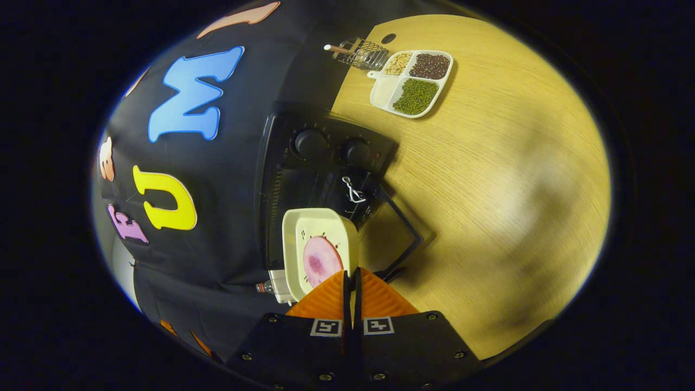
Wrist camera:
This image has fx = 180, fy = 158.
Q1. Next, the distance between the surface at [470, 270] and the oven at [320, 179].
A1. around 0.243 metres

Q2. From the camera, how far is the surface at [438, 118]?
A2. around 0.188 metres

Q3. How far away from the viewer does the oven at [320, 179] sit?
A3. around 0.246 metres

